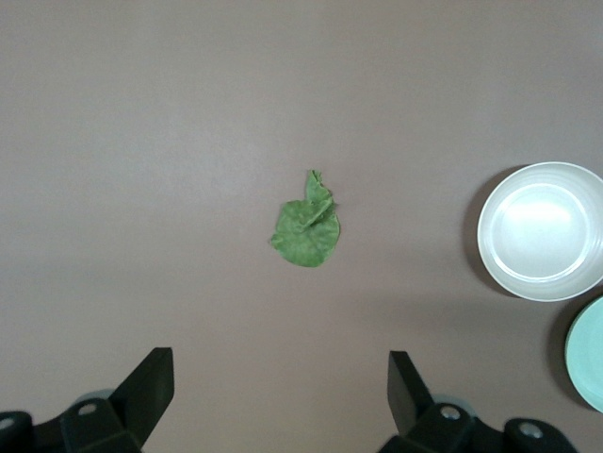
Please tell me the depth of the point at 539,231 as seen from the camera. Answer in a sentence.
It's 52.1 centimetres away.

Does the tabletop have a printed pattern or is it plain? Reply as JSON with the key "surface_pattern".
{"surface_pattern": "plain"}

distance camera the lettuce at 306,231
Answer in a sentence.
The camera is 54.9 centimetres from the lettuce at 306,231.

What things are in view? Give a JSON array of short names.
["green leaf", "white dish", "pale turquoise dish", "black gripper fingers", "table surface"]

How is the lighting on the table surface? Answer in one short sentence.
The lighting is soft and a little dim, with a faint sheen on the surface.

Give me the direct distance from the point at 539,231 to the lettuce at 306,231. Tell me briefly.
roughly 33.6 centimetres

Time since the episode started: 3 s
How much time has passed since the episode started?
3 seconds

